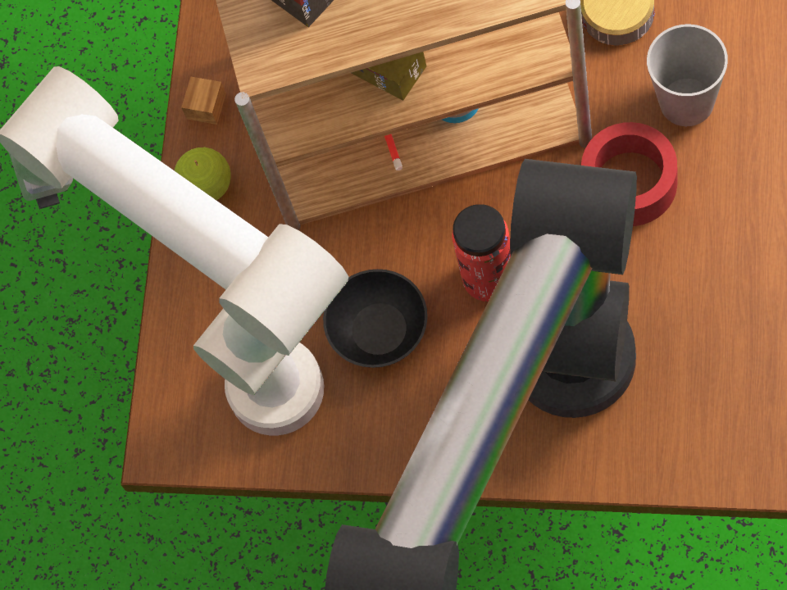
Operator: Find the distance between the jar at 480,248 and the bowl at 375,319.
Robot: 0.19 m.
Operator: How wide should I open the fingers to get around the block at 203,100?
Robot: 0.04 m.
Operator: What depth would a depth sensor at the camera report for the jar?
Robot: 2.41 m.
